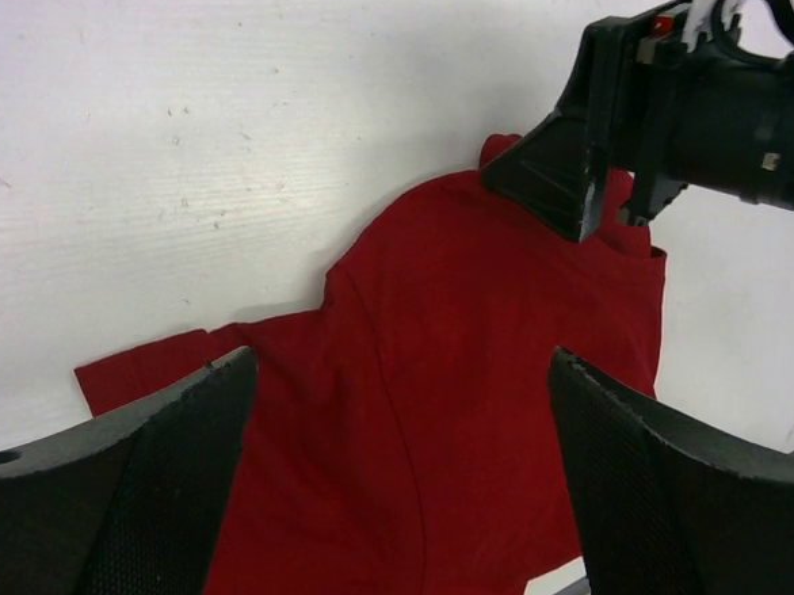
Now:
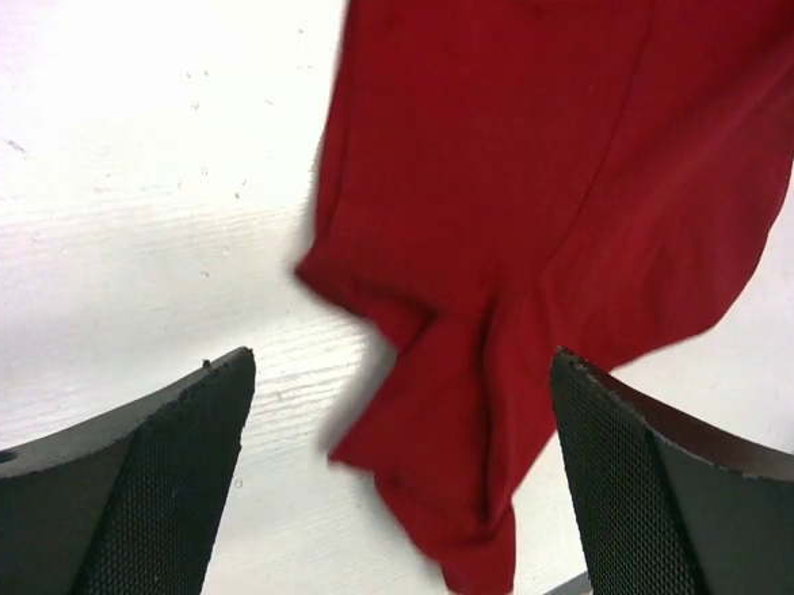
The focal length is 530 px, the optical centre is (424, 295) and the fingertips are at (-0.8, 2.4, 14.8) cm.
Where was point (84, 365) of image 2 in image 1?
[65, 393]
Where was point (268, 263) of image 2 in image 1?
[248, 290]
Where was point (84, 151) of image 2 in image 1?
[68, 185]
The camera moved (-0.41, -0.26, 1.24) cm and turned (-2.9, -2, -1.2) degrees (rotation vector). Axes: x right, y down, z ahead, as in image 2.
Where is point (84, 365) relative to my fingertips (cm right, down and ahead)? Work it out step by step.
Match in image 1: (65, 393)
Lens distortion: small
Without the rotation = (65, 393) rotated by (2.9, 2, 1.2) degrees = (92, 357)
Shift in x = 92 − 84 = 8 px, too small to triangulate
Estimated depth ≈ 23.2 cm
Right of the camera ≈ -15.1 cm
Down from the camera ≈ 3.1 cm
Offset = (right, down, depth) − fingertips = (-15.1, 3.1, 23.2) − (-0.8, 2.4, 14.8) = (-14.3, 0.7, 8.4) cm
Between the fingers? no
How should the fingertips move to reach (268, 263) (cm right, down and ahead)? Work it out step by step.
Match in image 1: (248, 290)
Lens distortion: small
Without the rotation = (248, 290) rotated by (2.9, 2, 1.2) degrees = (268, 260)
Shift in y = 260 − 263 = -3 px, too small to triangulate
Estimated depth ≈ 26.5 cm
Right of the camera = (x − centre x) × depth / focal length = (268 − 424) × 26.5 / 530 = -7.8 cm
Down from the camera = (y − centre y) × depth / focal length = (263 − 295) × 26.5 / 530 = -1.6 cm
Offset = (right, down, depth) − fingertips = (-7.8, -1.6, 26.5) − (-0.8, 2.4, 14.8) = (-7.0, -4.0, 11.7) cm
Between the fingers? no
